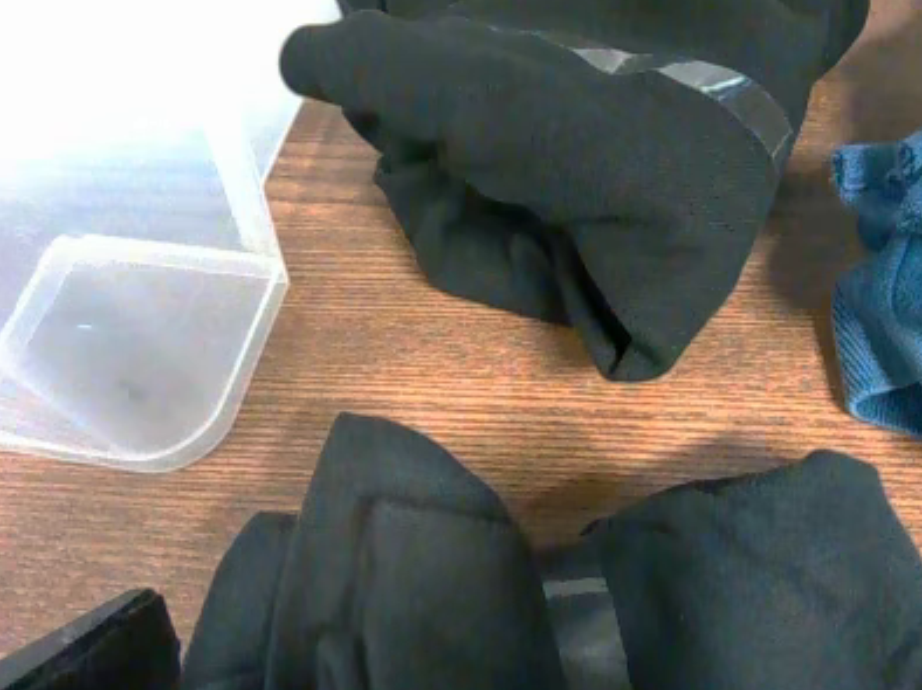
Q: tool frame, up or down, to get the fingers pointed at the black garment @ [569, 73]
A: Up
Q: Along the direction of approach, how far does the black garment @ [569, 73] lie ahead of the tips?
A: 12.5 cm
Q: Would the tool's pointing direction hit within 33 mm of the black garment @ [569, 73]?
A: No
